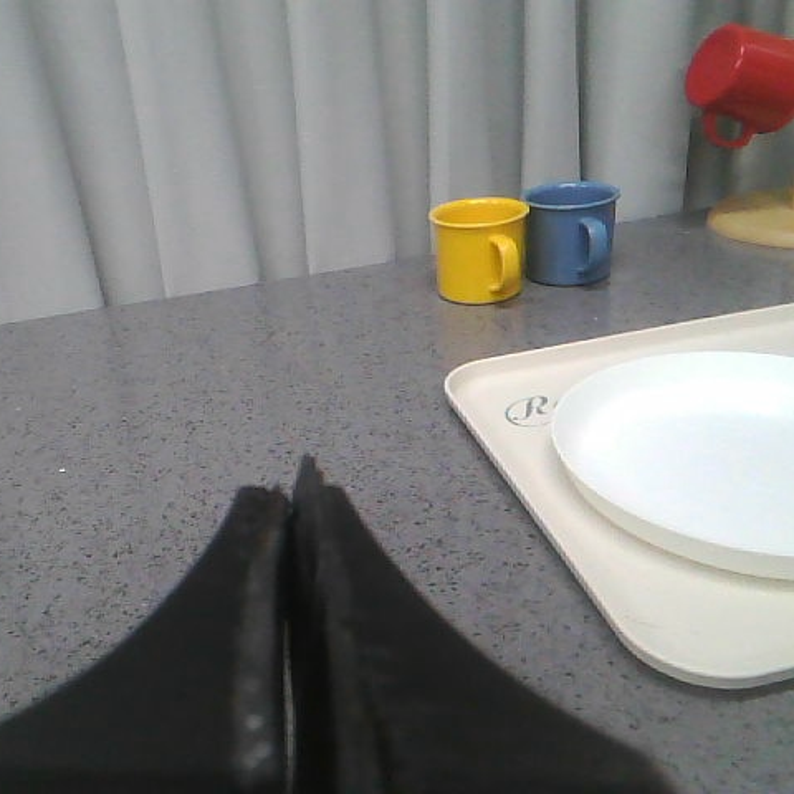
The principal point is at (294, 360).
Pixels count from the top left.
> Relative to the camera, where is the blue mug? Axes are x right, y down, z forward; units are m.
(0.215, -0.112, 0.625)
